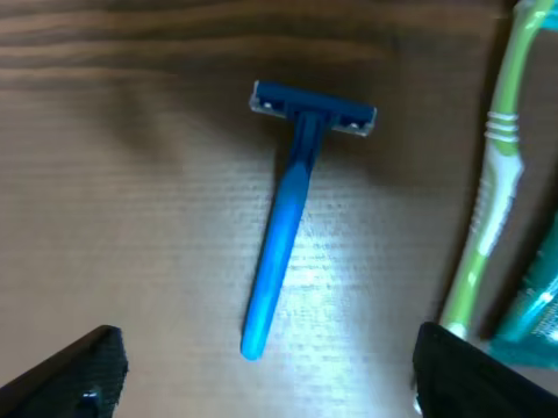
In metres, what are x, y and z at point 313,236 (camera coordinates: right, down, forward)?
(0.013, 0.011, 0.152)

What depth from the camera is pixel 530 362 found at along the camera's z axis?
16.1cm

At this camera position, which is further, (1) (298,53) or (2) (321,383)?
(2) (321,383)

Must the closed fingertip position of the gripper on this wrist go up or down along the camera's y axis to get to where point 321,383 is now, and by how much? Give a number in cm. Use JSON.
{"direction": "down", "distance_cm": 4.7}

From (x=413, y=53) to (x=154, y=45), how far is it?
89mm

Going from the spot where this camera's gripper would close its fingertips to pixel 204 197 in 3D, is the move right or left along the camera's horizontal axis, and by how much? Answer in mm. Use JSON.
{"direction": "left", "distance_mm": 24}

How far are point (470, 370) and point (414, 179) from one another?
0.278ft

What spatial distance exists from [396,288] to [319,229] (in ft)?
0.138

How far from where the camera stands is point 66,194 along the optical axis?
0.488ft

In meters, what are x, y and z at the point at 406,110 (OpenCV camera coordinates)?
(0.045, -0.035, 0.136)

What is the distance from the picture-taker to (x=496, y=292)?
0.518 ft

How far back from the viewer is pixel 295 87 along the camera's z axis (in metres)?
0.134

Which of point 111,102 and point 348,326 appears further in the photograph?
point 348,326

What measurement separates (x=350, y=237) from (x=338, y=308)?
3.3 cm

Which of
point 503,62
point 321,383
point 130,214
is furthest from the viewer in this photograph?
point 321,383

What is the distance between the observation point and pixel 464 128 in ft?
0.450

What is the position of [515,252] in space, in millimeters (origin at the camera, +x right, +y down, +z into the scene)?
(93, 17, 152)

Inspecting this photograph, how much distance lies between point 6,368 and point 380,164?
0.662 feet

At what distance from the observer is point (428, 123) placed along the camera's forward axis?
0.137 m

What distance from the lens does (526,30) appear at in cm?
12.4

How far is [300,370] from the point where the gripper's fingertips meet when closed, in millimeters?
90

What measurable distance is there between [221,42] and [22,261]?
12.7 centimetres

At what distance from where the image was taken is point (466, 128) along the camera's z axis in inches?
5.40

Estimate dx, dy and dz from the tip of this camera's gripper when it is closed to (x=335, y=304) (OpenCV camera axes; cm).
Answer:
(3.0, 0.7, 6.7)

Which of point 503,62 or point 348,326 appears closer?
point 503,62

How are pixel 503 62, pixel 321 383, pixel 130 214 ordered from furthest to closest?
pixel 321 383 > pixel 130 214 > pixel 503 62

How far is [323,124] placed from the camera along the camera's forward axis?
0.133 meters
